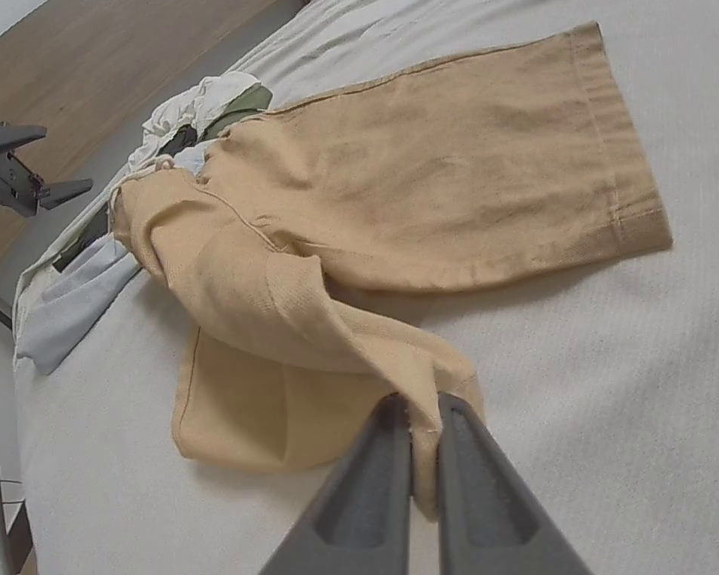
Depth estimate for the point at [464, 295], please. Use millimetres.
183
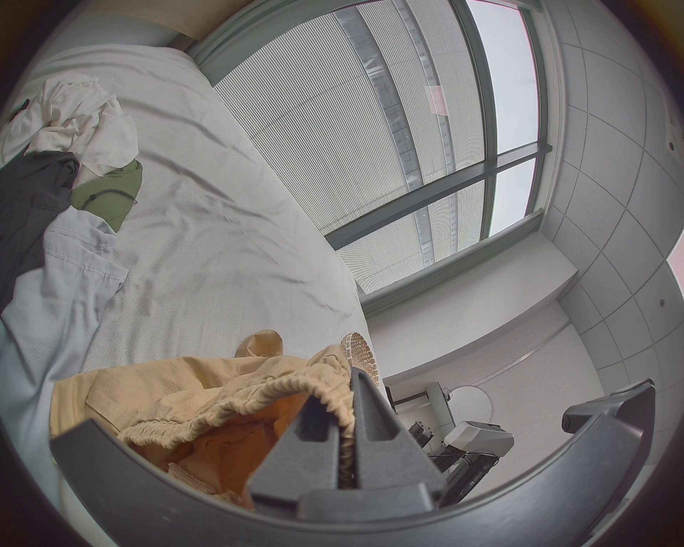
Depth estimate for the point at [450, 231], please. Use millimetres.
1683
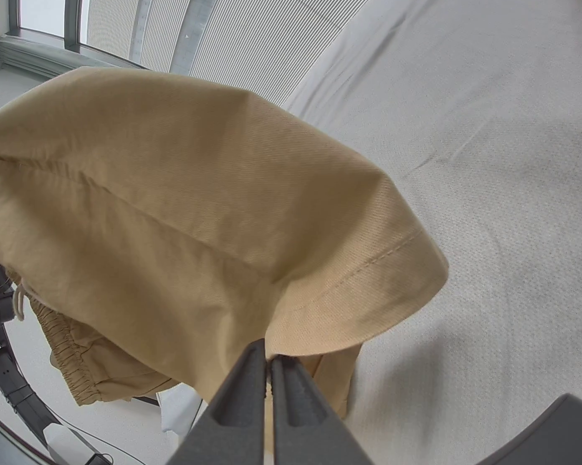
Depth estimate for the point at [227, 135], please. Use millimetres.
75
